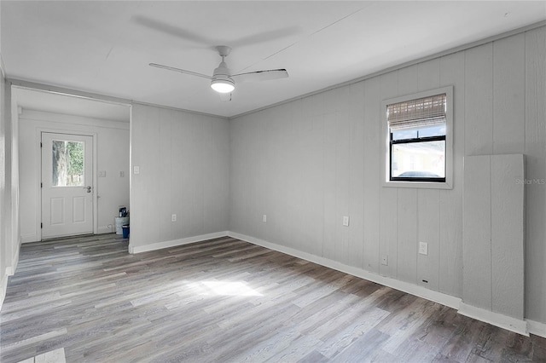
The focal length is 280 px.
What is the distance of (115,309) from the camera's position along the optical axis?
8.68 ft

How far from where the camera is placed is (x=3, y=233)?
3.11m

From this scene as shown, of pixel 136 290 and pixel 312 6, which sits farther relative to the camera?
pixel 136 290

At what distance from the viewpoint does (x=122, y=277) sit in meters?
3.47

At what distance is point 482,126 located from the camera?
2.53 m

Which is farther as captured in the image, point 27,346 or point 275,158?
point 275,158

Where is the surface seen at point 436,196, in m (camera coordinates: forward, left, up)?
(2.83, -1.67, -0.15)

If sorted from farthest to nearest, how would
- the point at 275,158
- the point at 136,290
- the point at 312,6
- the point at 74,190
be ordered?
the point at 74,190 → the point at 275,158 → the point at 136,290 → the point at 312,6

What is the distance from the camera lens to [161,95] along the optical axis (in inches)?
168

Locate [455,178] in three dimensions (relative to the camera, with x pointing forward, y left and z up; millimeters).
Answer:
(2691, -1782, 29)

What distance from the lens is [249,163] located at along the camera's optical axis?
532cm

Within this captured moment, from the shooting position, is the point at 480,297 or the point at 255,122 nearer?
the point at 480,297

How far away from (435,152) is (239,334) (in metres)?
2.60

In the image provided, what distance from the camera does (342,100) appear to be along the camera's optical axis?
3689 mm

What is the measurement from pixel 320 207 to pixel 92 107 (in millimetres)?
4440

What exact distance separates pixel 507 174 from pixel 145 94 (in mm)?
4482

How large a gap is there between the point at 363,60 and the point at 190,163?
3.55 metres

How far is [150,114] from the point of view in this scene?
15.5 feet

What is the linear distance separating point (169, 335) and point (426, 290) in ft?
8.30

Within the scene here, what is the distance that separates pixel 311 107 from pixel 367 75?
975mm

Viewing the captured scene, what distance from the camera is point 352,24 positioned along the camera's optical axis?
2.25m

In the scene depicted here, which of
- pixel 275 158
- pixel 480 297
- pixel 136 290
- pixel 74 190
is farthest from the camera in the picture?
pixel 74 190

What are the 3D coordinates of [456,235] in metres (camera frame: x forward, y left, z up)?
(2.69, -1.79, -0.53)
